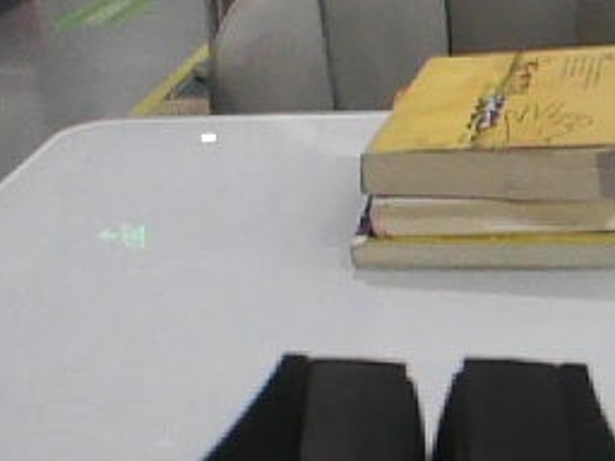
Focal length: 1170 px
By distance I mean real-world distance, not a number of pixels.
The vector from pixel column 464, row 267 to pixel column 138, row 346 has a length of 18 cm.
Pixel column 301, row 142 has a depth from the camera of 87 cm.
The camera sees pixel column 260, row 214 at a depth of 75 cm.
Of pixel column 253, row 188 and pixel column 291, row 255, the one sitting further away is pixel column 253, row 188.
